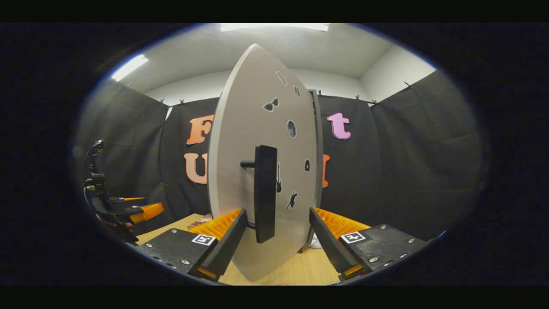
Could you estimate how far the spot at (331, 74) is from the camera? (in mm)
1790 millimeters
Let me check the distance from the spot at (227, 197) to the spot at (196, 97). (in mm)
1989 millimeters
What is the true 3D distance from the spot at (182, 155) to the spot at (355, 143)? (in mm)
1453 millimeters
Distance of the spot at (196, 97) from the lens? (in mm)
1487 millimeters
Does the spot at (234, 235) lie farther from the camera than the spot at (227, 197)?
no
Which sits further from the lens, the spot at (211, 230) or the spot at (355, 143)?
the spot at (355, 143)
